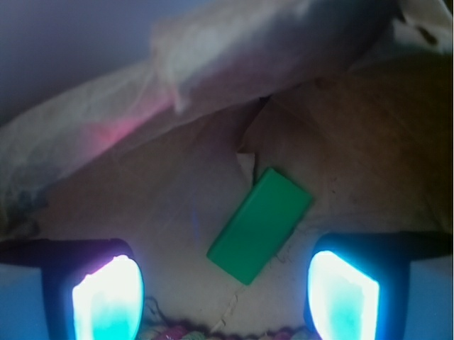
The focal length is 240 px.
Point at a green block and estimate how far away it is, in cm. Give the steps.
Location: (274, 205)
Edges: (227, 272), (292, 182)
Span in the image = sqrt((292 - 227)^2 + (272 - 182)^2) = 111 px
Physical span ≈ 6.0 cm
Distance from the camera = focal length * physical span / span in the image = 240 * 6.0 / 111 = 13.0 cm
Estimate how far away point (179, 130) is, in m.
0.146
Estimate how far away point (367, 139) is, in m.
0.136
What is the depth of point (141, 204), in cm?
14.0
